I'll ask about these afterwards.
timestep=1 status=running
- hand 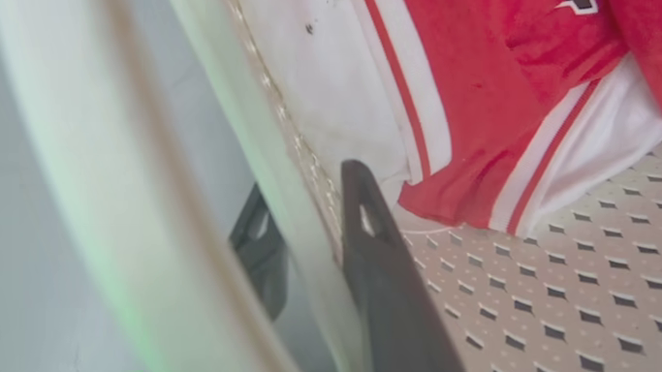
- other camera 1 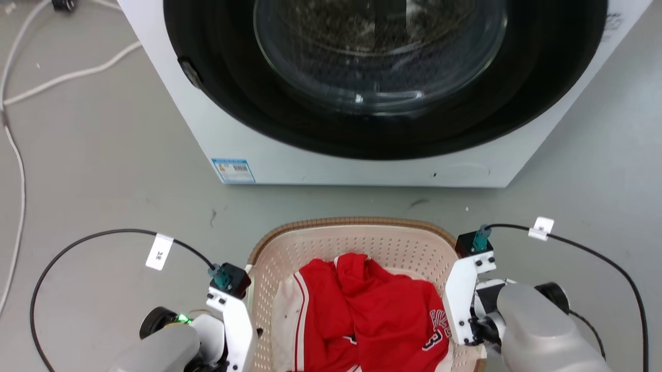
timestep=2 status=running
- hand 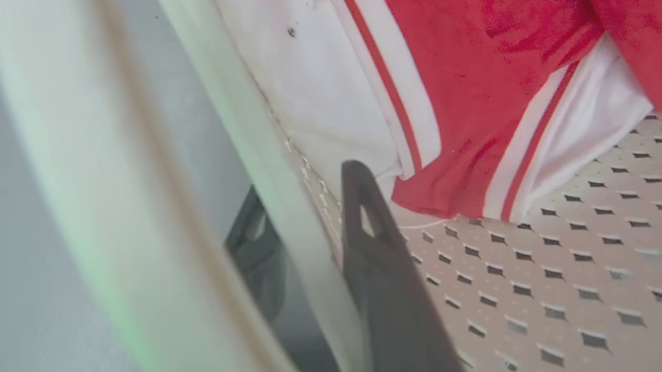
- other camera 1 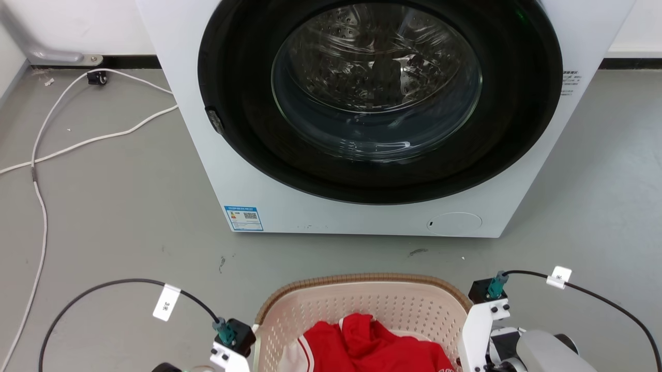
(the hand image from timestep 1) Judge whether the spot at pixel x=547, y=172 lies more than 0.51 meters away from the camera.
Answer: no
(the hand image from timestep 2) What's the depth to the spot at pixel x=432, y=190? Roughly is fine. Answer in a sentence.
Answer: The spot at pixel x=432, y=190 appears at a camera distance of 0.23 meters.
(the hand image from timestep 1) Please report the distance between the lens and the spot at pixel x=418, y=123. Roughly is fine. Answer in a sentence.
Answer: From where the picture was taken, the spot at pixel x=418, y=123 is about 0.21 meters away.
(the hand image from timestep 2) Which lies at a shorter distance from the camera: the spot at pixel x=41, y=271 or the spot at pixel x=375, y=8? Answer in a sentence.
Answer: Of the spot at pixel x=41, y=271 and the spot at pixel x=375, y=8, nearest the camera position is the spot at pixel x=375, y=8.
